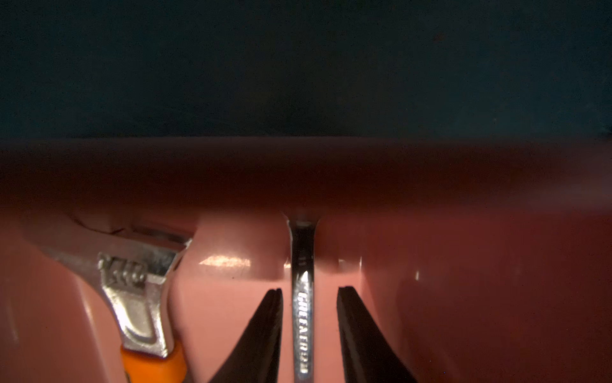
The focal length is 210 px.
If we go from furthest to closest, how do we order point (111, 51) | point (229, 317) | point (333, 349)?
point (333, 349)
point (229, 317)
point (111, 51)

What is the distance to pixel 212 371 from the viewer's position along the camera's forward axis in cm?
10.5

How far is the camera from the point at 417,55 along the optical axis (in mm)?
86

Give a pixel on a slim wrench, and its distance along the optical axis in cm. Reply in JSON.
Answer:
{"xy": [302, 314], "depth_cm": 10.5}

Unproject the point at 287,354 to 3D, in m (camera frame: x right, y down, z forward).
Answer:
(-0.009, 0.083, 0.115)

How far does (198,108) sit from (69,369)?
12.2 centimetres

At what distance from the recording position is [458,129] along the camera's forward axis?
9.5cm

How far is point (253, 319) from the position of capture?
7.3 cm

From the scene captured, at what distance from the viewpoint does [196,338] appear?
9.8 cm

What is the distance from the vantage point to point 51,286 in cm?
8.6

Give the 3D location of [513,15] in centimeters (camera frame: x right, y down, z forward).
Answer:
(8.4, -6.4, 8.5)

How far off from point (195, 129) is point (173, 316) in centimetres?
7.5

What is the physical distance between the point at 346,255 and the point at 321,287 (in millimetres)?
19

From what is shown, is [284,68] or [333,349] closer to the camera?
[284,68]

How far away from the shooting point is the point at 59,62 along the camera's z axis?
76mm

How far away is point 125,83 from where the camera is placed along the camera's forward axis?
8.0cm

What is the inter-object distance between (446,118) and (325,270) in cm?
8.4

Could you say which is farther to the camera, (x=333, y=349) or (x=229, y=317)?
(x=333, y=349)
